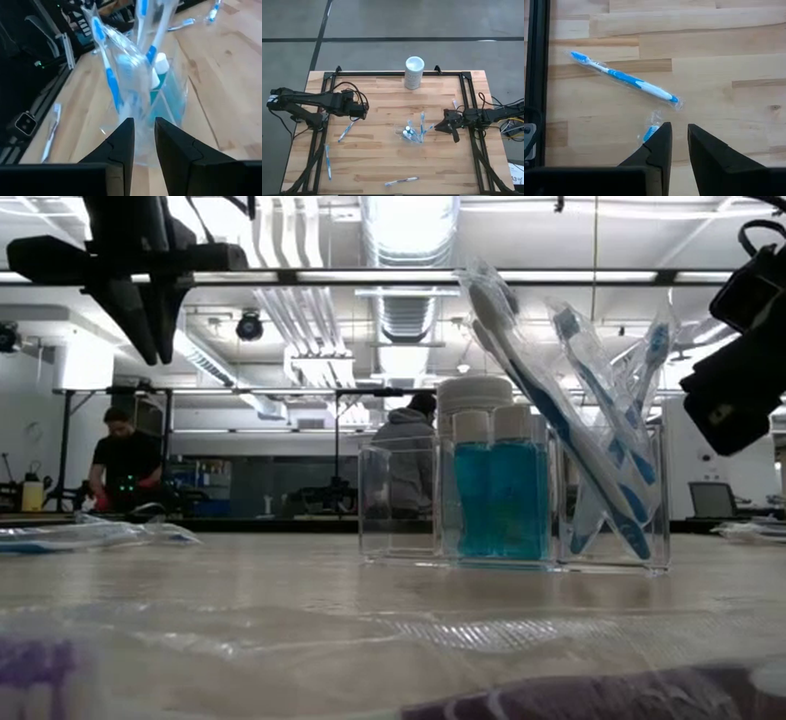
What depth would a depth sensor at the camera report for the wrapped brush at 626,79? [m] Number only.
0.279

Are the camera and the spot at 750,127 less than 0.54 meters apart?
yes

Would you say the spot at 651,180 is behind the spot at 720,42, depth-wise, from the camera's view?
no

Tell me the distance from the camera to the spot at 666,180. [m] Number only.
0.073

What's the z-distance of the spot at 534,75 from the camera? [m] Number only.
0.278

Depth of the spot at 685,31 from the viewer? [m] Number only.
0.299

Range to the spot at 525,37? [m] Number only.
0.304

